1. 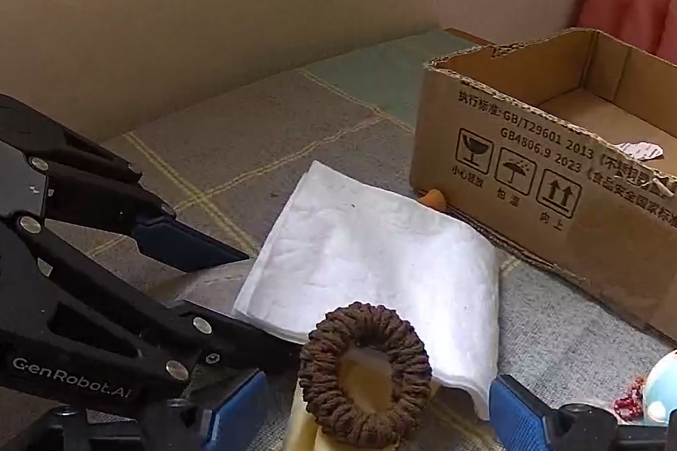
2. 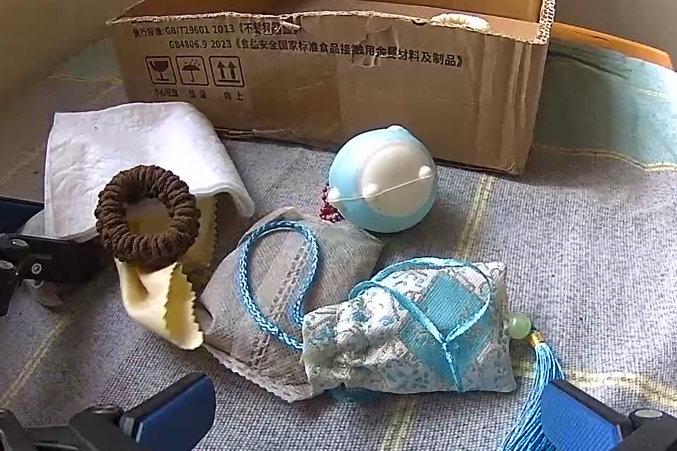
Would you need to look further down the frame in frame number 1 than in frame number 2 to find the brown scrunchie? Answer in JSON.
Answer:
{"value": "yes"}
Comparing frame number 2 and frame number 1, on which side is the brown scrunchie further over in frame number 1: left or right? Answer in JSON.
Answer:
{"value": "right"}
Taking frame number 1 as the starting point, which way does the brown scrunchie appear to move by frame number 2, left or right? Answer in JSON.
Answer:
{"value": "left"}
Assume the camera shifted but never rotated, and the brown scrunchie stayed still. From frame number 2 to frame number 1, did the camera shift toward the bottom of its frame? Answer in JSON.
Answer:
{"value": "no"}
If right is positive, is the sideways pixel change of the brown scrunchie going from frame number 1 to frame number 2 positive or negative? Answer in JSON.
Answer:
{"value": "negative"}
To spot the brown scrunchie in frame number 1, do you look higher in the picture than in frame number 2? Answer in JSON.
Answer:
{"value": "no"}
